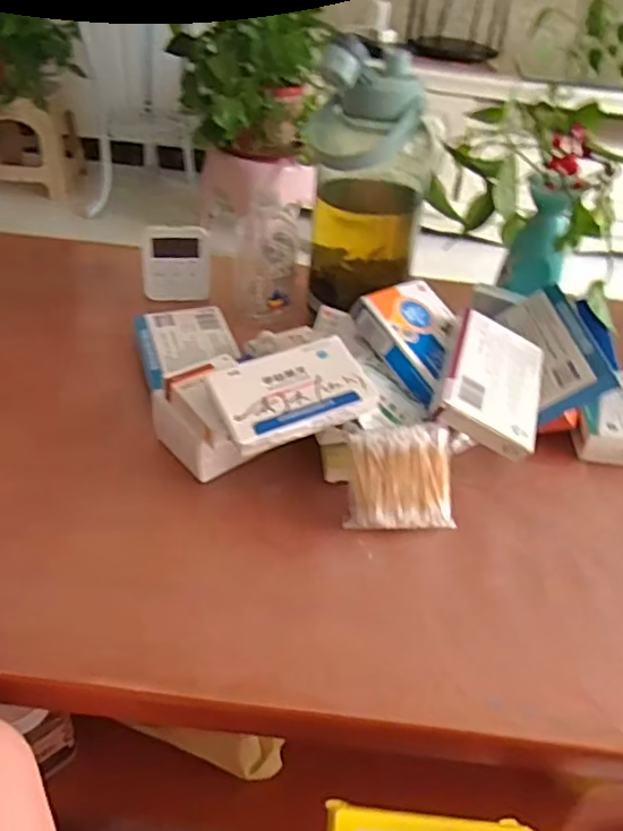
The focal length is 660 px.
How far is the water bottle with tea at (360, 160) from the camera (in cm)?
64.9
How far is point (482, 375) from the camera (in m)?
0.53
